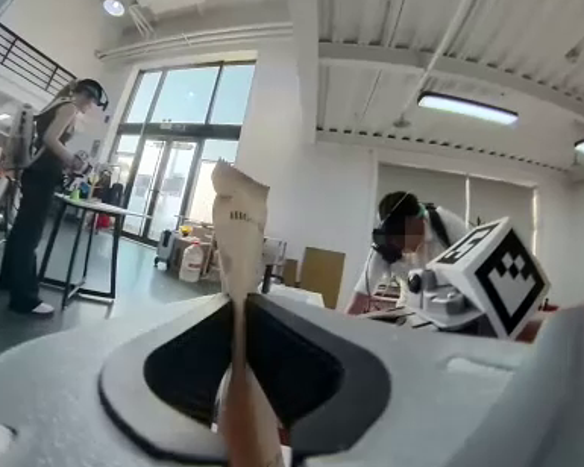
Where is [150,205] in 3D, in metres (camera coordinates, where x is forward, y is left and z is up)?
(4.131, 2.861, 0.489)

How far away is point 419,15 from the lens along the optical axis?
1265 mm

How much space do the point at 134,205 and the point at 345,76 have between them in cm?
460.2

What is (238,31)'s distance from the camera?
11.309 feet

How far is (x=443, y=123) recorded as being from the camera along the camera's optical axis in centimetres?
284.3

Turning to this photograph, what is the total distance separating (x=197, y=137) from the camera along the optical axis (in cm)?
404.9

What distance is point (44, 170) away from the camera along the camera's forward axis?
2.629 ft

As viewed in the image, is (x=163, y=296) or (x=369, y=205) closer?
(x=163, y=296)

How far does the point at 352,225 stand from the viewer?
143.79 inches

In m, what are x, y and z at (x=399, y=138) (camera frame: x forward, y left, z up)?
(3.535, -1.823, 1.464)

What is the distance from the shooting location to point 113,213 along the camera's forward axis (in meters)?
1.38

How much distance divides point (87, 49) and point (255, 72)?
476.2 cm

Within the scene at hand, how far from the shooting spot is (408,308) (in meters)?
0.21

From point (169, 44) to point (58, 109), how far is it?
4886 mm

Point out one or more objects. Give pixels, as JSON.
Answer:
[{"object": "packet", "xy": [241, 253]}]

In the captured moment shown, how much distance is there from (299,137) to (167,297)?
10.109 feet

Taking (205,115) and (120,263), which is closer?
(120,263)

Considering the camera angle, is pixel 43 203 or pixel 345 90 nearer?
pixel 43 203
